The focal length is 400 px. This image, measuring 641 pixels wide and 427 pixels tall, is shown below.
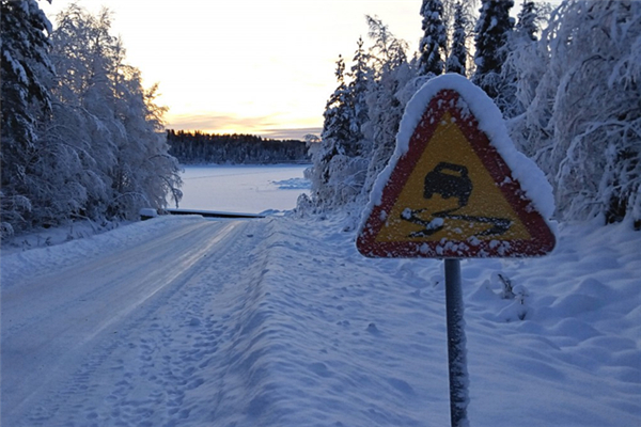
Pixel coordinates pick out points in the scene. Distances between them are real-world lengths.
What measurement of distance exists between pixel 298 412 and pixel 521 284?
5331 mm

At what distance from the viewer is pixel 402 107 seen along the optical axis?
62.3 ft

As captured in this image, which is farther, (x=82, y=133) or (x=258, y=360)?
(x=82, y=133)

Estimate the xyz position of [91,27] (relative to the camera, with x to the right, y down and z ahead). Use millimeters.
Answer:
(-13925, -11329, 24266)

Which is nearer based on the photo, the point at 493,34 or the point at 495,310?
the point at 495,310

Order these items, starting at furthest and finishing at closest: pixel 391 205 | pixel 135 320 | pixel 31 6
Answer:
pixel 31 6 → pixel 135 320 → pixel 391 205

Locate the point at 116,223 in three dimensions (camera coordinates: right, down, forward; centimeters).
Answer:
(-1125, 56, 2208)

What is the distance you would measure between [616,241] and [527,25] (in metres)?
19.3

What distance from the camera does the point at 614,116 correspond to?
7.83 metres

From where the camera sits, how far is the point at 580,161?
7.77 m

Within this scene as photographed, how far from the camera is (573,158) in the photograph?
7918 mm

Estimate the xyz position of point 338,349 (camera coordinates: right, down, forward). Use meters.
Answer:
(0.21, 1.59, 4.67)

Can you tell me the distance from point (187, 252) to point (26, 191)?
11.6m

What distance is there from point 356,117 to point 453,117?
2578 centimetres

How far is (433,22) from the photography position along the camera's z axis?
18141 millimetres

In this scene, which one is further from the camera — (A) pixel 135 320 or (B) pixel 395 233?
(A) pixel 135 320

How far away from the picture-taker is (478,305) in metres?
6.46

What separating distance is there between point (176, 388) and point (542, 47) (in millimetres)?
9621

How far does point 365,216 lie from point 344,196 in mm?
22263

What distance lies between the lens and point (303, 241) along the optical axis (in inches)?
511

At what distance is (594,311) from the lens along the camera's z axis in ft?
18.2

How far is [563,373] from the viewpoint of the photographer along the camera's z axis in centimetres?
417

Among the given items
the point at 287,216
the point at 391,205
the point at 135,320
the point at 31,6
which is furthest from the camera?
the point at 287,216
